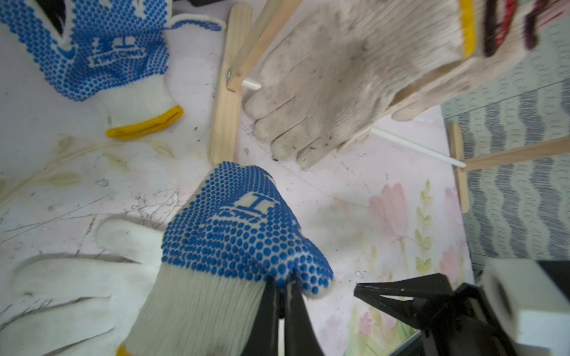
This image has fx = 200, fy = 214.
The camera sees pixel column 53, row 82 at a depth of 17.6 centimetres.
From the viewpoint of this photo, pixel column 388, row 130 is 40.0 centimetres away.
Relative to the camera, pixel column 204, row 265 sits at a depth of 9.5 centimetres.
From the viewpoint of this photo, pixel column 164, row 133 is 22.9 centimetres away.
